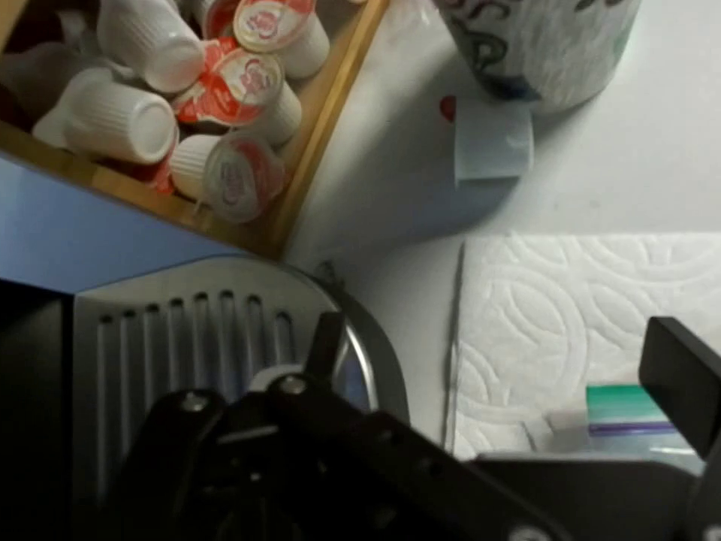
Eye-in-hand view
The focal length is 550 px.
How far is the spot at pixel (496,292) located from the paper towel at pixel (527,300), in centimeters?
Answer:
1.2
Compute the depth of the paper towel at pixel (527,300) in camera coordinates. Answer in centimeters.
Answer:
19.5
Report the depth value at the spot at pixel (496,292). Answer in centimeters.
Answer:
19.9
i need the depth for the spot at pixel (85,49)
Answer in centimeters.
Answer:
22.5
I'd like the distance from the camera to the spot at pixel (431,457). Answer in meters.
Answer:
0.086
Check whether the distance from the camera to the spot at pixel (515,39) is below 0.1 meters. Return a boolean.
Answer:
False
